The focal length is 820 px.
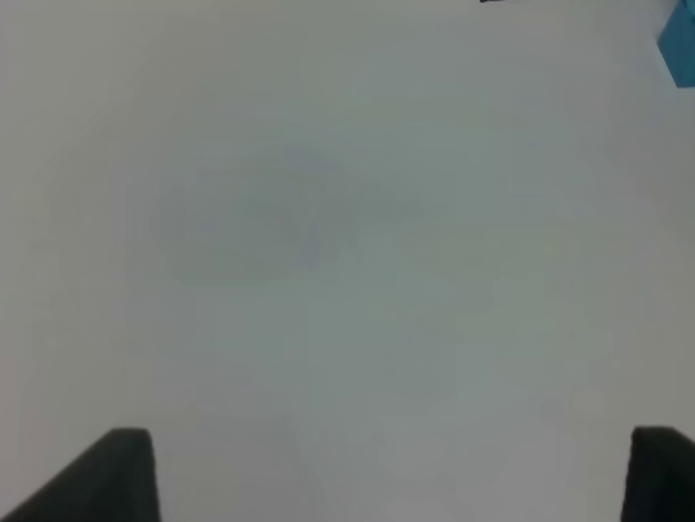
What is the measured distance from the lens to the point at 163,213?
1.318 ft

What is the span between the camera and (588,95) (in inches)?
18.41

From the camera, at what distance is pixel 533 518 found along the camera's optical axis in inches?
12.56

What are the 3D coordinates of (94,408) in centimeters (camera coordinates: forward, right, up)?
(33.9, -10.2, -6.0)

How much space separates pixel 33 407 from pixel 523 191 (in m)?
0.251

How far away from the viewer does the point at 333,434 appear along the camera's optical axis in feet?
1.104

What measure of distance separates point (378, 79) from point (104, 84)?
150 mm

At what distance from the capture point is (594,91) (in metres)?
0.470

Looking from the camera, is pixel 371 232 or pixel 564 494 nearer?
pixel 564 494

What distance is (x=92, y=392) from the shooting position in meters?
0.343

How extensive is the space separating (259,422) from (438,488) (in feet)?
0.252

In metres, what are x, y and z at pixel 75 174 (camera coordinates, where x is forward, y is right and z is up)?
(0.414, -0.134, 0.043)

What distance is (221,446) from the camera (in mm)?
331

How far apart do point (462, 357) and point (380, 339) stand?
37 millimetres

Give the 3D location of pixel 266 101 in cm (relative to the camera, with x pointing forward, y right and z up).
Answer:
(45.2, -4.4, 8.8)

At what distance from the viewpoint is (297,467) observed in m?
0.328

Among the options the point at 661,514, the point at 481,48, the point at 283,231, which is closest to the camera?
the point at 661,514

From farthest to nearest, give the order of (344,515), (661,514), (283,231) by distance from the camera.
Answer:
1. (283,231)
2. (344,515)
3. (661,514)

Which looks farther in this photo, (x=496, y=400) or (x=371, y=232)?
(x=371, y=232)

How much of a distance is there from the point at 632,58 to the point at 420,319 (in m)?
0.233

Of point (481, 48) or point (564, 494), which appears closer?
point (564, 494)

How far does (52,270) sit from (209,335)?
0.080m

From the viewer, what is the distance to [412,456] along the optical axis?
33.3cm
